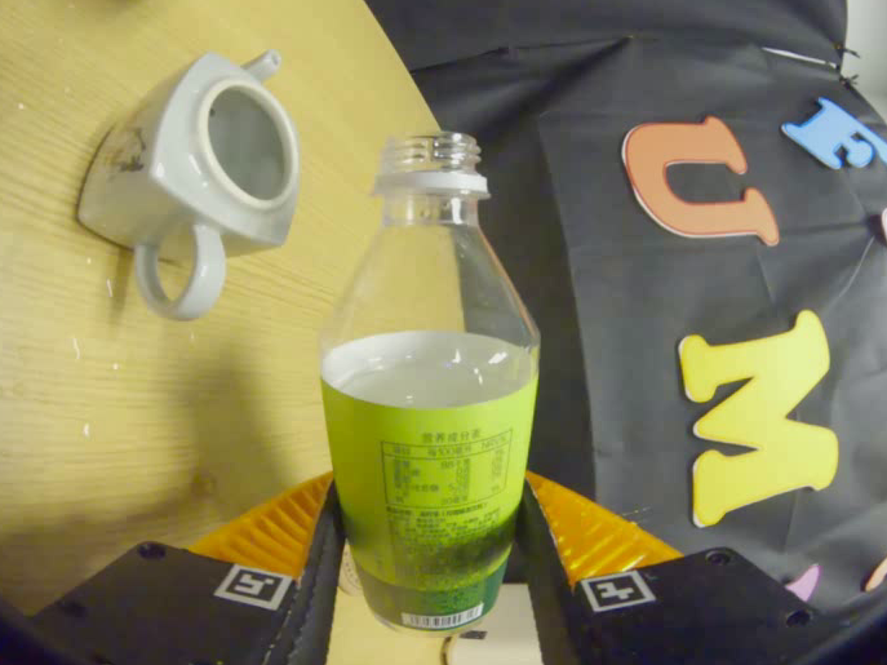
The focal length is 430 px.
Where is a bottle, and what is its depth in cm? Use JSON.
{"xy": [428, 333], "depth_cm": 9.5}
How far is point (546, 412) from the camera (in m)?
0.61
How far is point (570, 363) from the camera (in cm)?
62.7
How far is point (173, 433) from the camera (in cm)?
14.0
